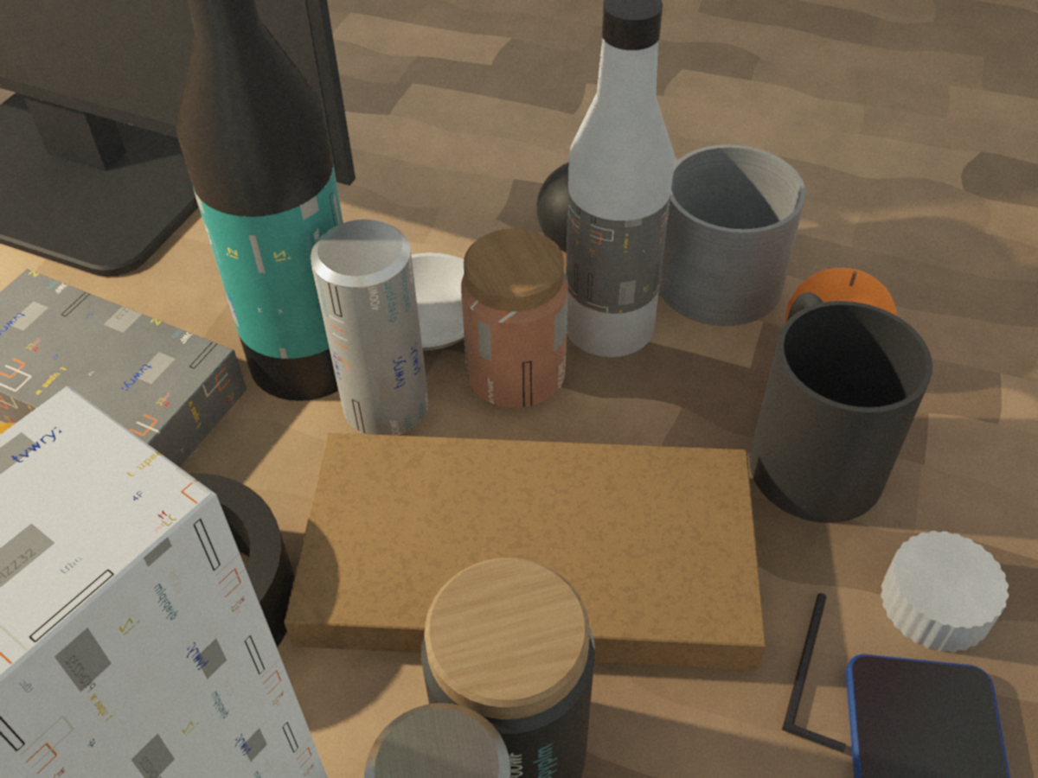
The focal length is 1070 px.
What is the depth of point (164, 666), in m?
0.27
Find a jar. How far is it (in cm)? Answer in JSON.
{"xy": [515, 317], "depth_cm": 60.2}
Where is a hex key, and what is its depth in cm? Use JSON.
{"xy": [801, 682], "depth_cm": 54.1}
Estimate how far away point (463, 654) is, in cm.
41.6
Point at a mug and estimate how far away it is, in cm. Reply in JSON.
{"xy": [826, 437], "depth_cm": 55.4}
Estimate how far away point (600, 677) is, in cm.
54.9
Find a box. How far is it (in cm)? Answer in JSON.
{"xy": [112, 364], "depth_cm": 64.3}
